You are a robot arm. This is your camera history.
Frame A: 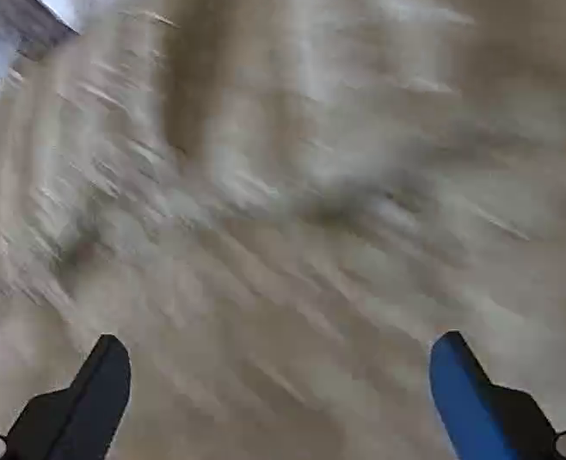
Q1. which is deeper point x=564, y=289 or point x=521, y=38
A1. point x=521, y=38

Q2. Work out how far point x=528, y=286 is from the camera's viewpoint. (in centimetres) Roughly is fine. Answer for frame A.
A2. about 16 cm

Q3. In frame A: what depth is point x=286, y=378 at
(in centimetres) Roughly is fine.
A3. about 19 cm

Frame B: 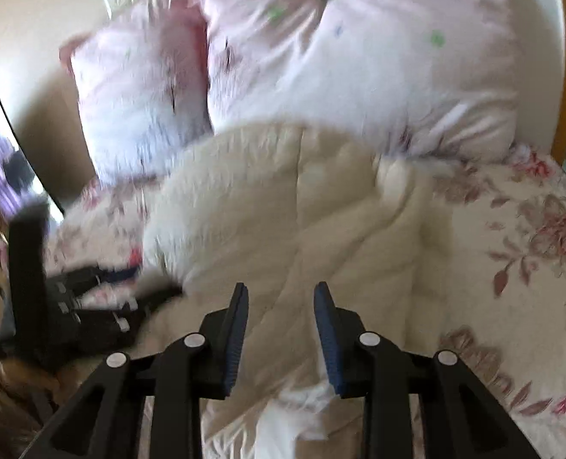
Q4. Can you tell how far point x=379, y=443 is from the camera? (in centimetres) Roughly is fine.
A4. about 4 cm

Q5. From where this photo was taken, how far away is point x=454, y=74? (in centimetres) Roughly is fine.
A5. about 24 cm

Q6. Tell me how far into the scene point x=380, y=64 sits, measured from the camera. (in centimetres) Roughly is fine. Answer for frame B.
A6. about 27 cm

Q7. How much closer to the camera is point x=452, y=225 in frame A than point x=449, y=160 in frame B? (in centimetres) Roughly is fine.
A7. 16 cm

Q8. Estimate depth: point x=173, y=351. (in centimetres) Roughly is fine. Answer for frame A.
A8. about 23 cm

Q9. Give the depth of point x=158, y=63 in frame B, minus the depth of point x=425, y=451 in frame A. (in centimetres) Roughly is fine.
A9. 21 cm

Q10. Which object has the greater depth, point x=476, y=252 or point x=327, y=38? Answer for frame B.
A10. point x=327, y=38

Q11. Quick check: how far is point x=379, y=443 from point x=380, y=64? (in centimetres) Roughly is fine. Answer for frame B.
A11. about 36 cm

